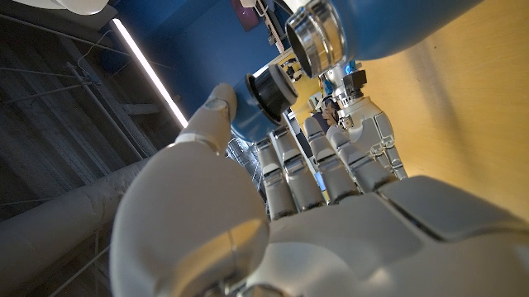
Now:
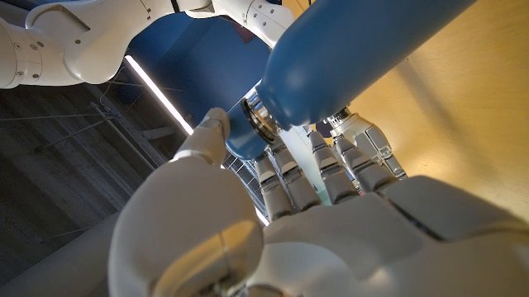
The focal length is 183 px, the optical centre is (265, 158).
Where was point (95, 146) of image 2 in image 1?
[67, 111]
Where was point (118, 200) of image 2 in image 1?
[88, 173]
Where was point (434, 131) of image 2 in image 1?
[439, 130]
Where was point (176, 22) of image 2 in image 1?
out of view
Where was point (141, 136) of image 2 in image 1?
[122, 109]
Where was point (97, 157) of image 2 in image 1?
[68, 124]
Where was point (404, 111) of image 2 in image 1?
[410, 108]
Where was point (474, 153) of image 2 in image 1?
[479, 154]
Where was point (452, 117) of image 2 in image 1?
[464, 113]
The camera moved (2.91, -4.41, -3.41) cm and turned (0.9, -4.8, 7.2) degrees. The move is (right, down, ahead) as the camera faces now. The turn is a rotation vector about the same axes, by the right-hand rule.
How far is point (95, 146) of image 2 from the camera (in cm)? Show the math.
Match in image 1: (67, 111)
Lens distortion: small
Without the rotation = (67, 111) rotated by (-0.9, 4.8, -7.2) degrees = (94, 140)
Shift in y = 140 − 146 = -6 px, too small to triangulate
Depth ≈ 258.8 cm
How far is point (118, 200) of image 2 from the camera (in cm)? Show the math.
Match in image 1: (88, 173)
Lens distortion: small
Without the rotation = (88, 173) rotated by (-0.9, 4.8, -7.2) degrees = (118, 194)
Shift in y = 194 − 200 = -6 px, too small to triangulate
Depth ≈ 249.9 cm
